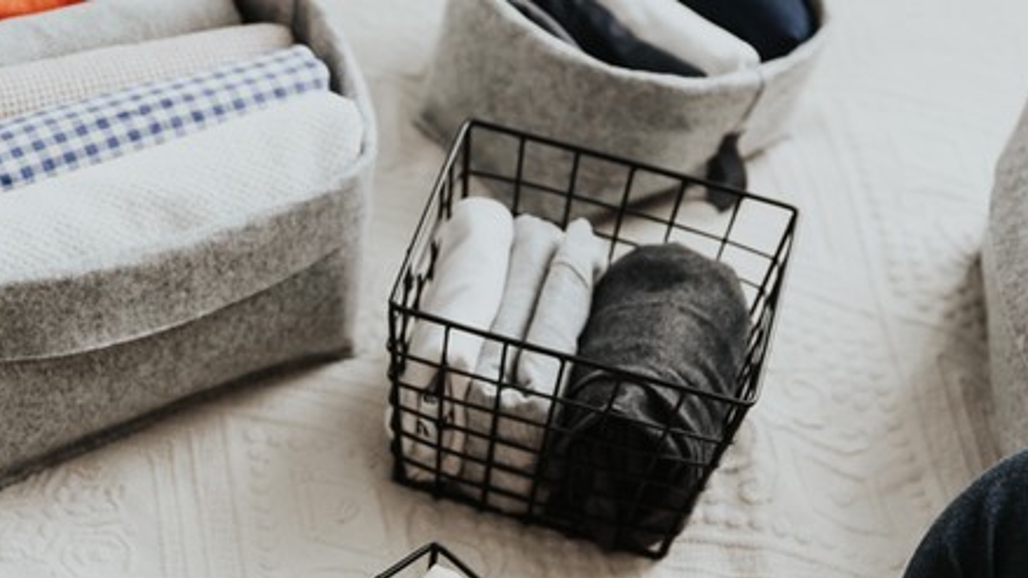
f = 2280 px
- the black fabric roll at (x=635, y=415), width
A rough figure will do.
- ~0.08m.
- How far does the black wire basket at (x=518, y=443) sit from the black fabric roll at (x=635, y=415)? A rough figure will do.
- ~0.07m.
